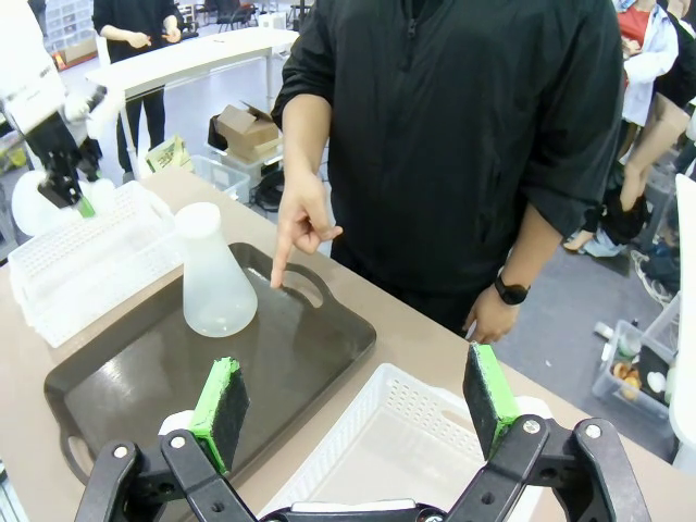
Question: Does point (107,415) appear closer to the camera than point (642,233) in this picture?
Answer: Yes

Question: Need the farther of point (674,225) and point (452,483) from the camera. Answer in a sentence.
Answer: Point (674,225) is deeper.

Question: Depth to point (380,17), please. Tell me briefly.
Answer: Roughly 42.6 cm.

